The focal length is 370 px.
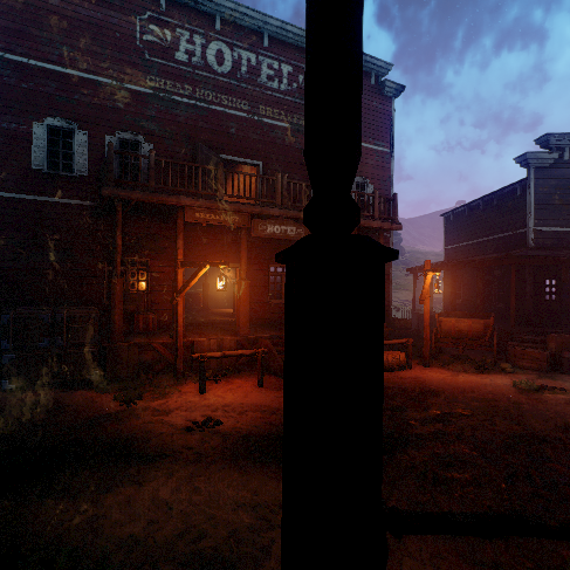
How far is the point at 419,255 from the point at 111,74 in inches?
2971

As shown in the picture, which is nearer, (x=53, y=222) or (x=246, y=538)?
(x=246, y=538)

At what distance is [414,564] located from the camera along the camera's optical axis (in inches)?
136

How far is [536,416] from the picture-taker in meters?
7.78

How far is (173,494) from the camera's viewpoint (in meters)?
4.39

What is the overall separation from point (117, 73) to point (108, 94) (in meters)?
0.81

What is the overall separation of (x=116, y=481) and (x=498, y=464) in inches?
208

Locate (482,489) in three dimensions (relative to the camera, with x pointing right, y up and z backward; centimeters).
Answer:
(245, -256, -484)

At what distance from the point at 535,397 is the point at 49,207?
1398 centimetres

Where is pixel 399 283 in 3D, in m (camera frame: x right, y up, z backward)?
(13.84, 0.15, -46.66)

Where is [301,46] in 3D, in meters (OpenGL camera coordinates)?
(0.63, 9.87, -15.56)

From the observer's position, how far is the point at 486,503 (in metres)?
4.53

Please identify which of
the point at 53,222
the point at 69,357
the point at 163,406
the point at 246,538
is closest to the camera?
the point at 246,538

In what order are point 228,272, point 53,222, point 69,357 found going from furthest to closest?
1. point 228,272
2. point 53,222
3. point 69,357

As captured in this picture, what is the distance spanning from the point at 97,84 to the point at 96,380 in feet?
30.2

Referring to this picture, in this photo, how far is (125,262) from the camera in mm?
12217

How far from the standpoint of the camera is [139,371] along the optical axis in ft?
30.7

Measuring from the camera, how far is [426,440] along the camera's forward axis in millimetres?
6332

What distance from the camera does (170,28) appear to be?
12.8m

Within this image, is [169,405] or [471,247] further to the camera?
[471,247]

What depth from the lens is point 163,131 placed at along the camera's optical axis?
1268 centimetres

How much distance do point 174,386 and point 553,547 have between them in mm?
7429

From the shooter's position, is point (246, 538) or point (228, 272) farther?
point (228, 272)
